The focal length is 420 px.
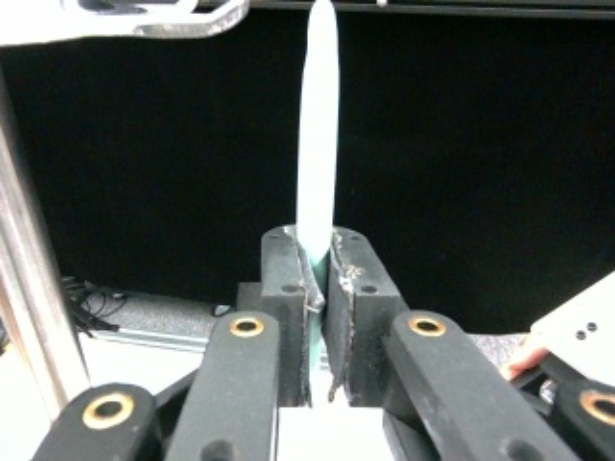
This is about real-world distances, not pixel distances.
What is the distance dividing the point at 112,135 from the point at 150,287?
0.509 m

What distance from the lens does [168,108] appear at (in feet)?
3.269

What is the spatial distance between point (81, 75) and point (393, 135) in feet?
2.503

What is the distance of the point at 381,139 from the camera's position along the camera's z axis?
102.0 centimetres

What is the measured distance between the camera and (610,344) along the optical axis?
195 mm

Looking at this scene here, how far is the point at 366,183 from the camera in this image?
1.084 meters

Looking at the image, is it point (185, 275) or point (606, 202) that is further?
point (185, 275)

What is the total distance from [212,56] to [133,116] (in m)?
0.257

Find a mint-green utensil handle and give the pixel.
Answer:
(316,123)

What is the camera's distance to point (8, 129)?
3.82 inches

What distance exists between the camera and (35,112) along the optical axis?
101.9 cm

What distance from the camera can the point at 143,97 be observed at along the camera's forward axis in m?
0.985

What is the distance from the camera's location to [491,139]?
1.010 meters

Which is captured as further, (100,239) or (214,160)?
(100,239)

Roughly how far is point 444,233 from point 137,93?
0.865 metres

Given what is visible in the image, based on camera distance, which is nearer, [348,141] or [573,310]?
[573,310]

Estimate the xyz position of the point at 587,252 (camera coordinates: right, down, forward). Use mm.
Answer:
(744, 59, 1165)

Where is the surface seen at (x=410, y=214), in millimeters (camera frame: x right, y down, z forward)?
(268, -43, 1122)
